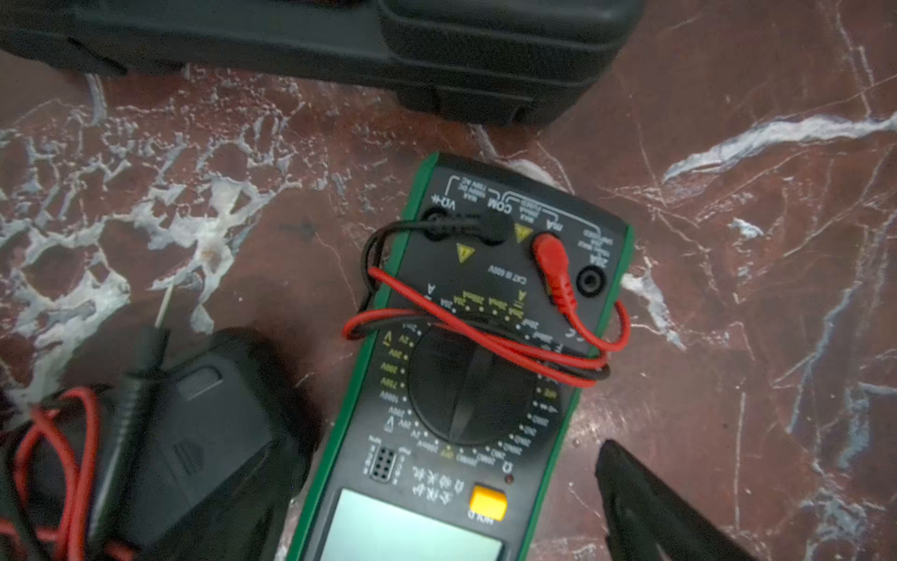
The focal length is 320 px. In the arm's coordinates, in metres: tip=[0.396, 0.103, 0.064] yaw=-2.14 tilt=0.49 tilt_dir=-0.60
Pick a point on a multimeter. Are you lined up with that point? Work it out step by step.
Multimeter: at (431, 482)
Where the gripper would land: (442, 429)
Gap right in the image ≈ -0.003 m
Gap up in the image ≈ -0.019 m
Image right, in the arm's axes = (cos(yaw), sin(yaw)) = (cos(-2.14), sin(-2.14)) = (-0.539, -0.842)
Image up, in the arm's axes = (-sin(yaw), cos(yaw)) = (0.842, -0.539)
Move = gap right × image right + gap up × image up = -0.003 × (-0.539, -0.842) + (-0.019) × (0.842, -0.539) = (-0.014, 0.013) m
Target = tip + move = (0.396, 0.103) + (-0.014, 0.013) = (0.382, 0.116) m
Length of the move = √((-0.014)² + 0.013²) = 0.019 m
Lined up (within 0.02 m)? 0.019 < 0.02, so yes
